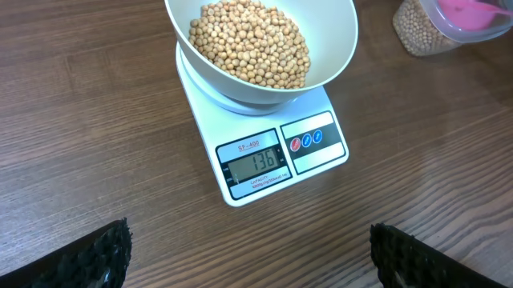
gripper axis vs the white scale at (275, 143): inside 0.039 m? No
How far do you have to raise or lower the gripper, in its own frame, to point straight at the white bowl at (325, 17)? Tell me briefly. Move 0.073 m up.
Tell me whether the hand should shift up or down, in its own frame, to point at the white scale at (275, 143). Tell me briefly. Go down.
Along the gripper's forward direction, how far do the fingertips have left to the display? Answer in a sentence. The approach-axis offset between the TCP and the display is 0.159 m.
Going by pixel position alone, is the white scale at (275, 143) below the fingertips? No.
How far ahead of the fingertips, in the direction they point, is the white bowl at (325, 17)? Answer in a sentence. Along the gripper's pointing direction, the white bowl lies ahead of the fingertips by 0.223 m.
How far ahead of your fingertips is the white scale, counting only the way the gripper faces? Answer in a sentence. Ignoring sideways offset, the white scale is ahead of the fingertips along the gripper's pointing direction by 0.173 m.
